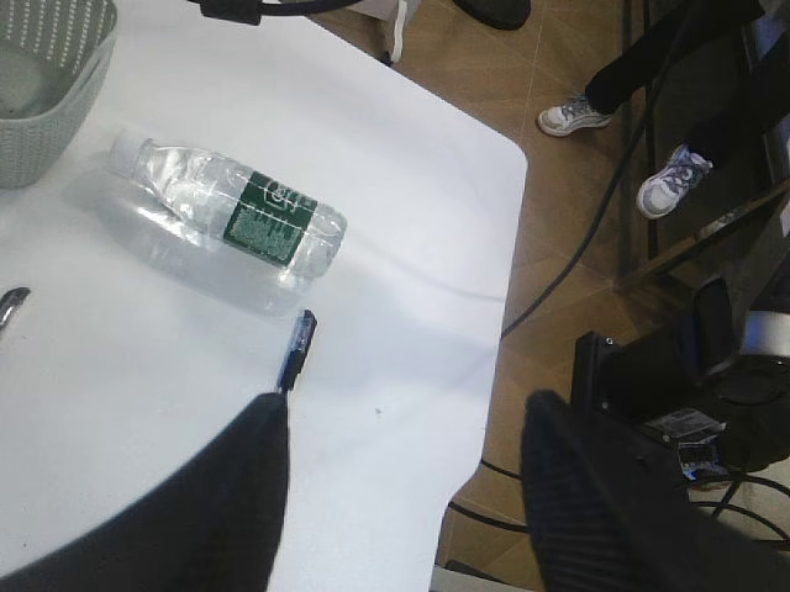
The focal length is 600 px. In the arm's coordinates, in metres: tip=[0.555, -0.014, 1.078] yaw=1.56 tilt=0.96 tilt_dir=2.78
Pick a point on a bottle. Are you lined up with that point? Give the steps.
Bottle: pixel (226, 200)
Where the gripper would land if lowered vertically: (168, 556)
Gap right in the image ≈ -0.009 m (measured in the arm's xy plane; from this camera angle, the point appears right of the landing spot)
Gap up in the image ≈ 0.237 m
Image right, in the arm's axes = (cos(yaw), sin(yaw)) = (cos(1.56), sin(1.56)) = (0.011, 1.000)
Image up, in the arm's axes = (-sin(yaw), cos(yaw)) = (-1.000, 0.011)
Move = gap right · image right + gap up · image up = -0.009 · (0.011, 1.000) + 0.237 · (-1.000, 0.011) = (-0.237, -0.006) m
Goal = tip + move = (0.555, -0.014) + (-0.237, -0.006) = (0.318, -0.020) m
Distance to move = √((-0.237)² + (-0.006)²) = 0.237 m
Lined up (within 0.02 m)? 0.237 ≥ 0.02, so no
